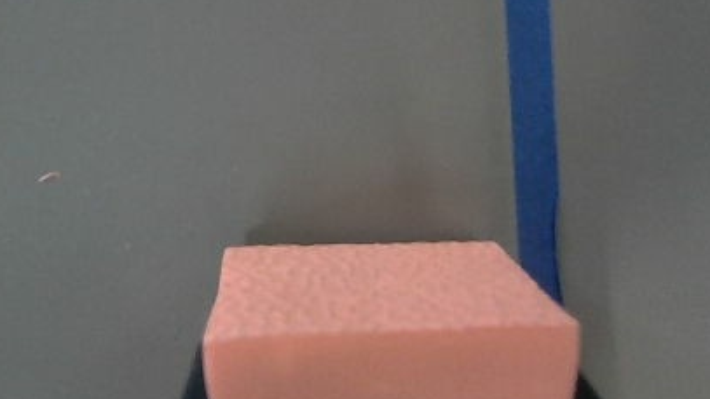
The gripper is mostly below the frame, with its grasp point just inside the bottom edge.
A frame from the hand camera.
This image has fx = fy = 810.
1. Is the gap between the fingertips and the orange block smaller than 20mm?
no
